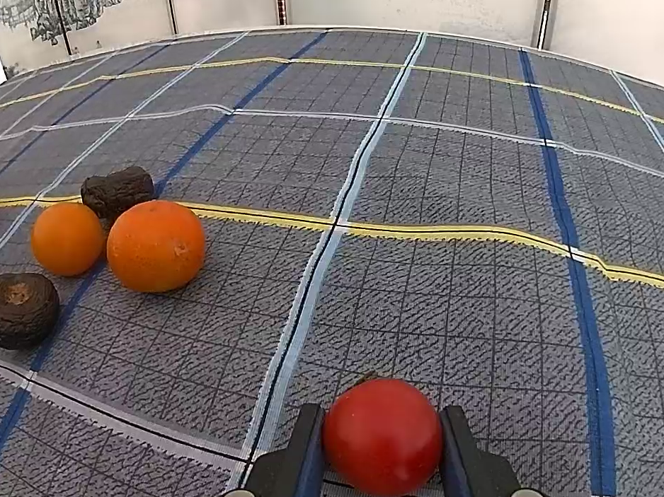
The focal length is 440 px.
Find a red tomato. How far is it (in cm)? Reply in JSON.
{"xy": [380, 429], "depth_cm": 9.8}
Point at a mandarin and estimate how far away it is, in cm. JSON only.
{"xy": [156, 244], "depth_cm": 14.4}
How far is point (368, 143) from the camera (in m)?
0.233
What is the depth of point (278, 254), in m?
0.176
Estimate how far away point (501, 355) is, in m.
0.143
